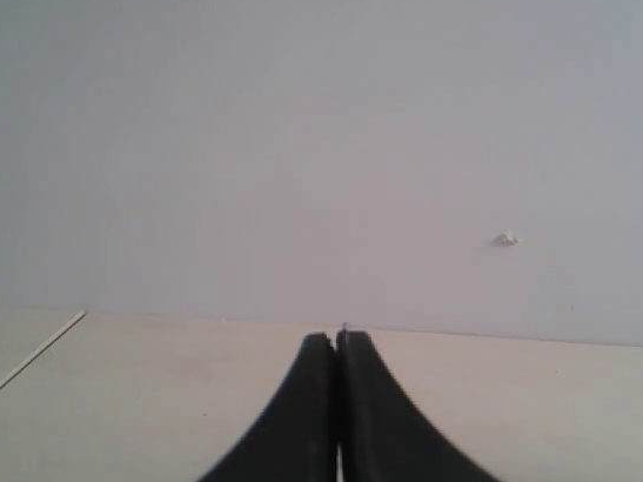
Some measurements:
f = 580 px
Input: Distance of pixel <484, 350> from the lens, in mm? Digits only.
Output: 679
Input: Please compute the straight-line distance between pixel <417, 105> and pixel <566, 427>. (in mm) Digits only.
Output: 347
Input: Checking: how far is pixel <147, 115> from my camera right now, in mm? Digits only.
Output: 655
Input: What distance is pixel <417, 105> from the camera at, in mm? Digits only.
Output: 616
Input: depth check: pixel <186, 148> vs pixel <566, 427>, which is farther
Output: pixel <186, 148>
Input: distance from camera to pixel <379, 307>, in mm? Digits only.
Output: 716
